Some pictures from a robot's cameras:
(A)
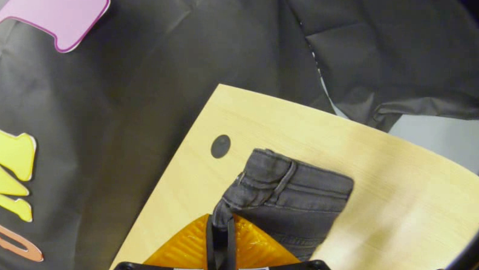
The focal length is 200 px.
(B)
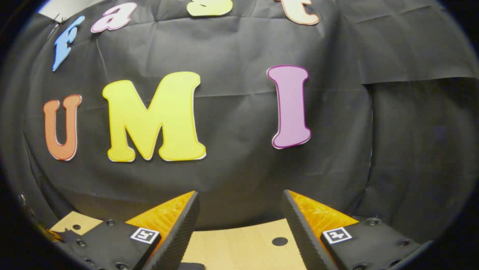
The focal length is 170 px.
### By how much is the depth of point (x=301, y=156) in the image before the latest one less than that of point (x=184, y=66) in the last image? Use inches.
9.2 inches

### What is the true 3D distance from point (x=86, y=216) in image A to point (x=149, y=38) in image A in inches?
22.7 inches

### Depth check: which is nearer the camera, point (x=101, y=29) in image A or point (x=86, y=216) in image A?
point (x=101, y=29) in image A

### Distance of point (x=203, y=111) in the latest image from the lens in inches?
20.4 inches

